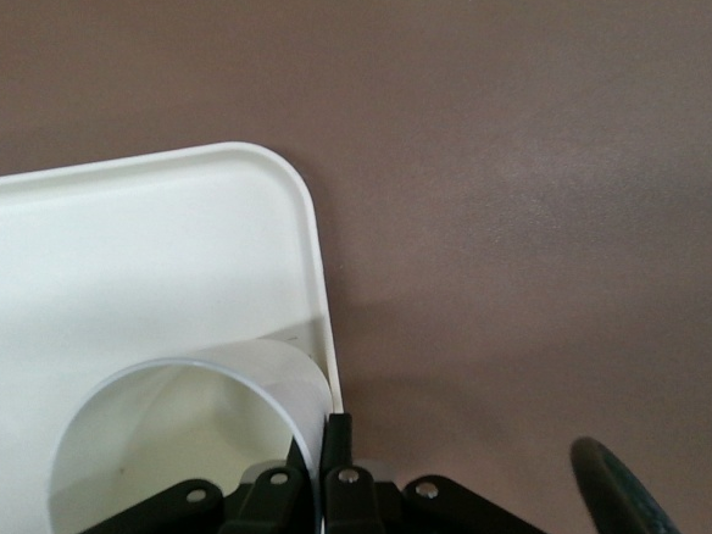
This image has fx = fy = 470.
Give the depth of the point at (373,391) relative to the camera.

0.202 metres.

The point at (645,522) or the point at (540,504), farther from camera?

The point at (540,504).

How far into the scene is the point at (265,160), counting from the camera?

0.197 metres.

quick check: the point at (338,376) or the point at (79,483) closer to cam?

The point at (79,483).

What distance separates the point at (540,504) from the point at (265,160)?

0.189 metres.

If I drew a straight line from the point at (79,483) to the point at (373,391), how long would it be?

0.110 metres.

Tell me how far into the scene the point at (466,356) sits, measured from the camera.

0.203 metres.

